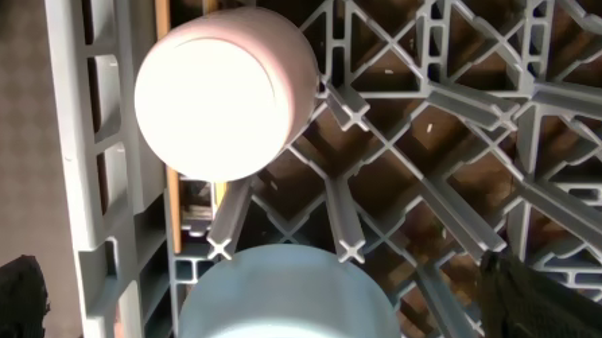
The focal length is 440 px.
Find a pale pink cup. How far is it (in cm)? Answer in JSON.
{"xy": [226, 94], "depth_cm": 14.7}
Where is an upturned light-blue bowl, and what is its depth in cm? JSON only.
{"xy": [283, 317], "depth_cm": 18.4}
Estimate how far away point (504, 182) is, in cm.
25.0
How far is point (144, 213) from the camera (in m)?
0.23
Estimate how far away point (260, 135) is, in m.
0.15
